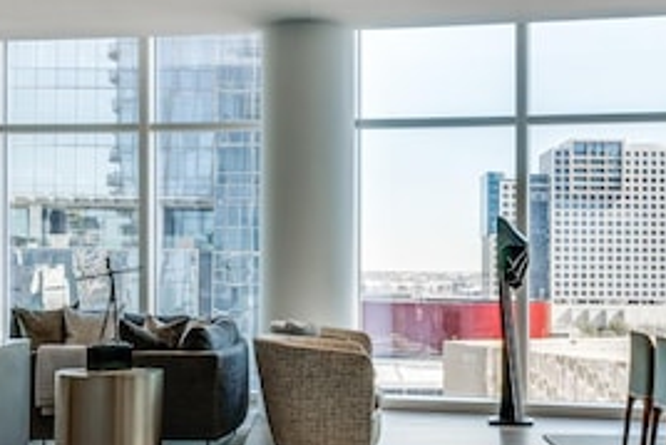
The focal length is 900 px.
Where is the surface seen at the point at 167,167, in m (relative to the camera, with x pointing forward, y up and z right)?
(8.37, 0.48, -1.51)

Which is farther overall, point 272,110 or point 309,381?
point 272,110

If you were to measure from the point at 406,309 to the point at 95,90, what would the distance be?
354 cm

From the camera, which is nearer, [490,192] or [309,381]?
[309,381]

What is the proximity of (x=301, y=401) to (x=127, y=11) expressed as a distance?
11.7 ft

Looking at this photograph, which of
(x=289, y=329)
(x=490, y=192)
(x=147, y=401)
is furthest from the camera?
(x=490, y=192)

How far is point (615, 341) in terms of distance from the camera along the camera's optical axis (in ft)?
24.5

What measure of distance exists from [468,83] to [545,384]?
269cm

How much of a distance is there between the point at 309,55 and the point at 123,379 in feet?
11.8

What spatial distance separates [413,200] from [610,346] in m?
2.10

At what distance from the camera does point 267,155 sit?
7.42 meters

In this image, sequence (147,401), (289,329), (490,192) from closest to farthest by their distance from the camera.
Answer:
(147,401), (289,329), (490,192)

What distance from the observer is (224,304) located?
26.6 feet

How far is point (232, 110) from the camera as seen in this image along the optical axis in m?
8.32

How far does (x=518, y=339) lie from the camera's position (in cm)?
745

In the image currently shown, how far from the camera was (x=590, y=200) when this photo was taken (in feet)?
25.0

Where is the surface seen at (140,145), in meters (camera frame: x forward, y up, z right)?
(8.40, 0.69, -1.76)

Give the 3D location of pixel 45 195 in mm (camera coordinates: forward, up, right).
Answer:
(8496, 232, -2657)

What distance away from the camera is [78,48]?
8582 mm

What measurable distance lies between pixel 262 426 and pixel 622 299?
10.5 ft

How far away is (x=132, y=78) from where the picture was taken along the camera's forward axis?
8.48 meters

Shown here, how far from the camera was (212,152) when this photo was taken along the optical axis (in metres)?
8.31

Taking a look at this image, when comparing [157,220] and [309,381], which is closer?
[309,381]
